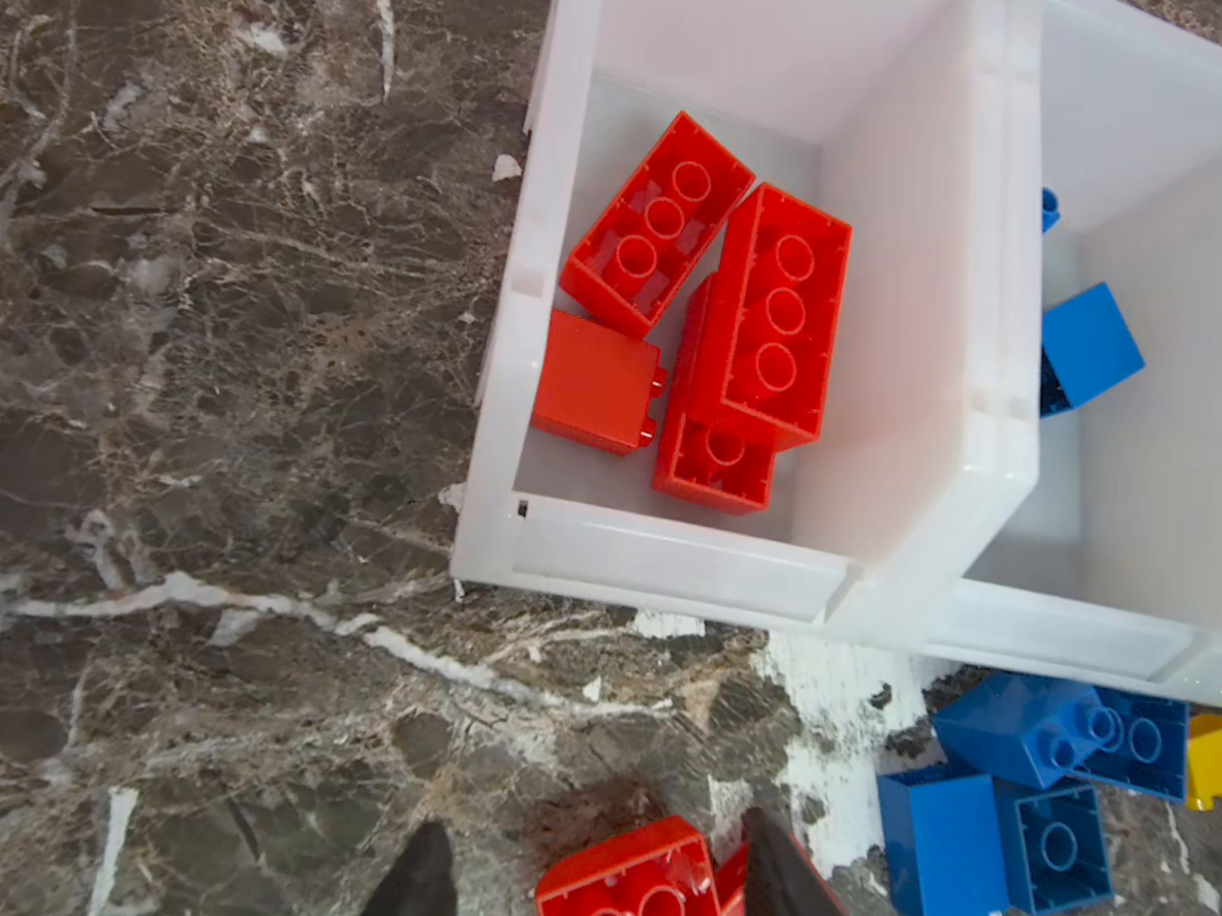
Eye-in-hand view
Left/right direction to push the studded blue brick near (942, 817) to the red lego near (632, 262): left.
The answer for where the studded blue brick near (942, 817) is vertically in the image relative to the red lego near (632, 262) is down.
